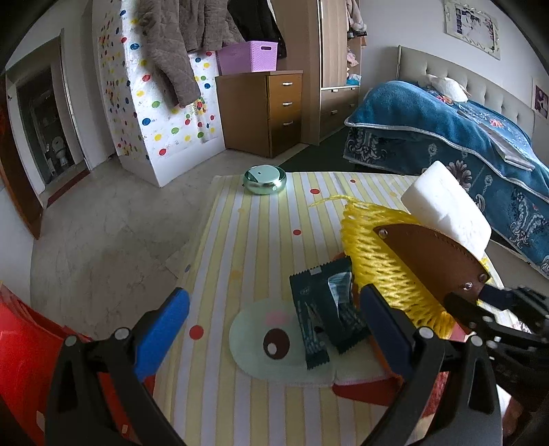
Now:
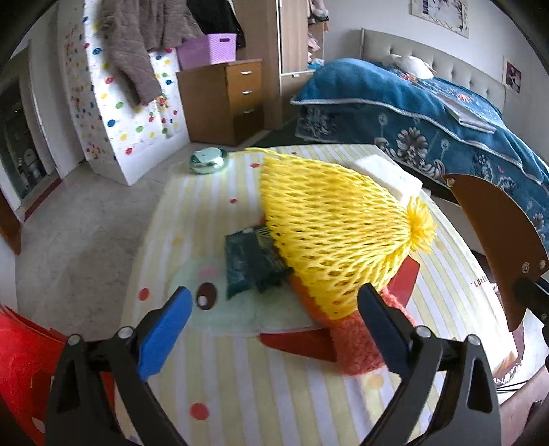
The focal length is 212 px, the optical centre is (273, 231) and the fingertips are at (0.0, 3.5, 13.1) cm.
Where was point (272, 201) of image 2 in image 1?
[361, 256]
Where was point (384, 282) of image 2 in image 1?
[448, 336]
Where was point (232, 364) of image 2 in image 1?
[302, 415]
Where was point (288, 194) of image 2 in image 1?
[374, 249]
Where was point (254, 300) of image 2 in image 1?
[330, 351]
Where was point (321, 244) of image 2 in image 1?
[408, 301]
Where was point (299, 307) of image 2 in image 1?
[373, 358]
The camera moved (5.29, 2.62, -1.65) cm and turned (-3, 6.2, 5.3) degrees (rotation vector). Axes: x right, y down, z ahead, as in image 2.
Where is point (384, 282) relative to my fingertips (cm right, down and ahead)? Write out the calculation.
Match in image 1: (448, 336)
Lens distortion: too large to triangulate
Depth ≈ 14.8 cm
Right of the camera ≈ 8.7 cm
Down from the camera ≈ 4.0 cm
Offset = (right, down, depth) - fingertips = (8.7, 4.0, 14.8) - (0.0, 3.5, 13.1) = (8.7, 0.5, 1.7) cm
Between the fingers? no
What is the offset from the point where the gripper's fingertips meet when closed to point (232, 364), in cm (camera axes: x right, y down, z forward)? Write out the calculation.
Match in image 1: (302, 415)
Lens distortion: too large to triangulate
Depth ≈ 13.8 cm
Right of the camera ≈ -3.2 cm
Down from the camera ≈ 10.2 cm
Offset = (right, down, depth) - fingertips = (-3.2, 10.2, 13.8) - (0.0, 3.5, 13.1) = (-3.2, 6.7, 0.7) cm
Between the fingers? no
